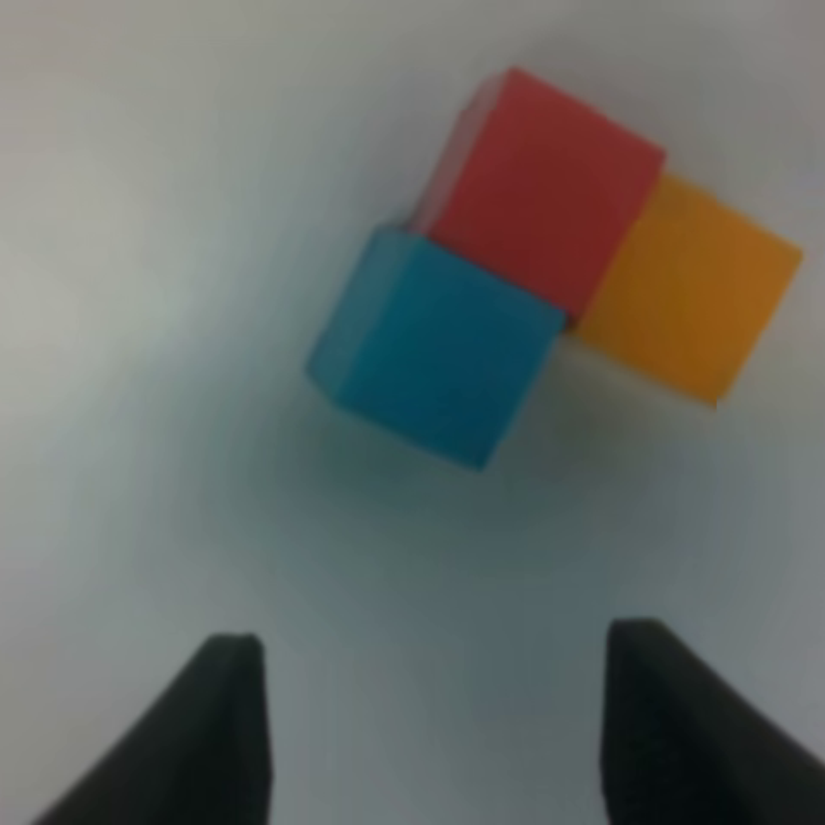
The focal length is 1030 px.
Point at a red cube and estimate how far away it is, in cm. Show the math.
Location: (557, 181)
Edge pixels: (491, 271), (584, 103)
Span in the image = sqrt((584 - 491)^2 + (271 - 103)^2) = 192 px
Actual span ≈ 4.0 cm
Depth = focal length * actual span / span in the image = 1030 * 4.0 / 192 = 21.5 cm
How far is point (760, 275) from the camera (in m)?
0.232
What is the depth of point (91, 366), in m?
0.258
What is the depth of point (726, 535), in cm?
29.0
